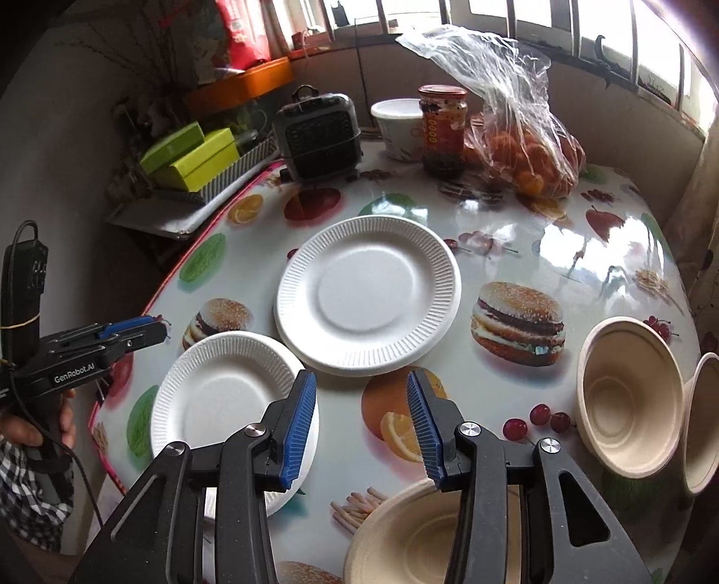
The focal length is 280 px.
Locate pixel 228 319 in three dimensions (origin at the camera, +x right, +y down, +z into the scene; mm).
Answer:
(-143, 15, 281)

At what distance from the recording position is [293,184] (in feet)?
1.373

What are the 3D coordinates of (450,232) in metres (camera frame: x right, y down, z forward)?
(0.103, -0.082, 0.294)

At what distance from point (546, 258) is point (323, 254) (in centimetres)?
24.8

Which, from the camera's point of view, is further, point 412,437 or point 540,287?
point 540,287

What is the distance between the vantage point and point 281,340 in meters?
0.254

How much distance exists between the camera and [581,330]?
199 mm

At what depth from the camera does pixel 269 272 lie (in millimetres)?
308

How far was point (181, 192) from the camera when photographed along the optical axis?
0.475 meters

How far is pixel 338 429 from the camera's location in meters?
0.197

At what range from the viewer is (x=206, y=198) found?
1.505ft

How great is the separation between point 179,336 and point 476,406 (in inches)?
12.67

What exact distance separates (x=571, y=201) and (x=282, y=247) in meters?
0.423

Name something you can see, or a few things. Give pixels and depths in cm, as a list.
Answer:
- beige bowl (404, 538): 13.6 cm

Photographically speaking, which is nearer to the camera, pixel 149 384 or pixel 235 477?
pixel 235 477

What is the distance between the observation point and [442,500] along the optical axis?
13.3 centimetres

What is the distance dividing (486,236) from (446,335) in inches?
5.37

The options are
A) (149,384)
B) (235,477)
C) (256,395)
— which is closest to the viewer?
(235,477)
